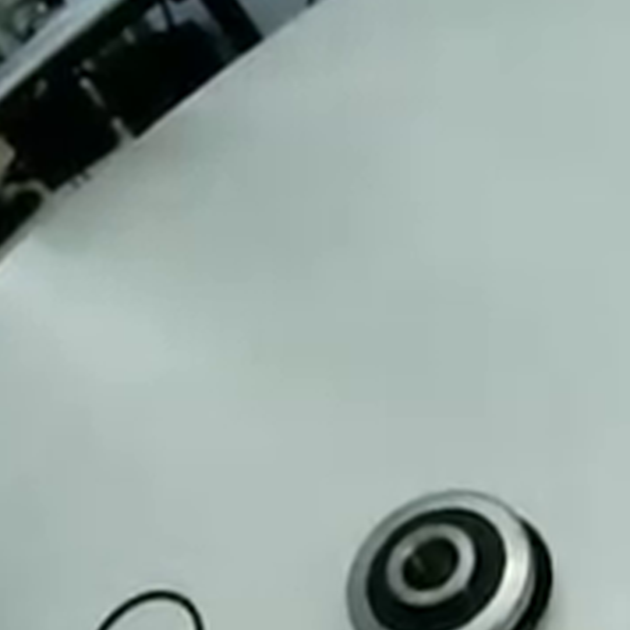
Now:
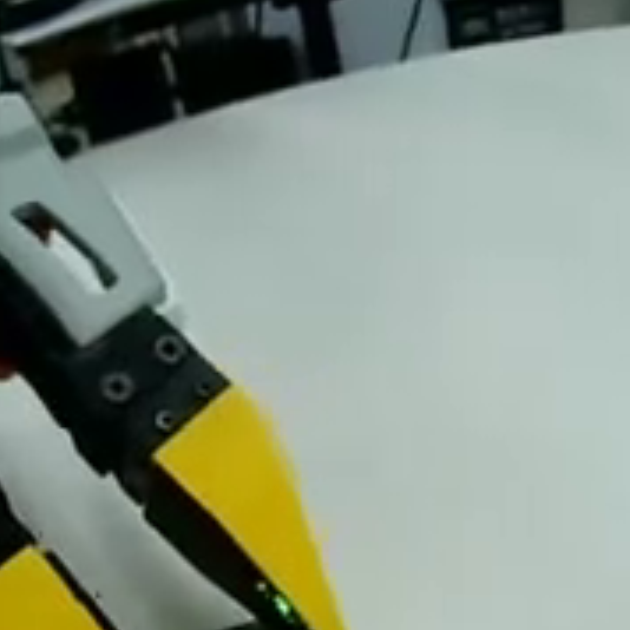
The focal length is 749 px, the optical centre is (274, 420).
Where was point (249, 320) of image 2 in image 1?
[286, 280]
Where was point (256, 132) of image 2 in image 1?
[212, 120]
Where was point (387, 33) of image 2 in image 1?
out of view
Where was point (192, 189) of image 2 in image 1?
[181, 191]
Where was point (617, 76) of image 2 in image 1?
out of view
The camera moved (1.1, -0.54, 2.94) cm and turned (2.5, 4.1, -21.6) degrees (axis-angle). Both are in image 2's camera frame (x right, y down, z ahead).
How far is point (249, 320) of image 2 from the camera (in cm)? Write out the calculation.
Same point in image 1: (286, 280)
Lens distortion: small
With the camera's turn undone = (286, 280) rotated by (-2.5, -4.1, 21.6) degrees = (278, 317)
Shift in x = 278 - 249 = 29 px
Pixels from centre = 278 - 274 = 4 px
Depth = (focal length * move right - pixels from centre * move ahead) / shift = (749 * 1.1 - 4 * 2.94) / 29 = (823.9 - 11.76) / 29 = 812.14 / 29 = 28.0 cm
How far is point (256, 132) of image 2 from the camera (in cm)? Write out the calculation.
Same point in image 1: (212, 120)
Lens distortion: too large to triangulate
Depth by eye ~ 48.7 cm
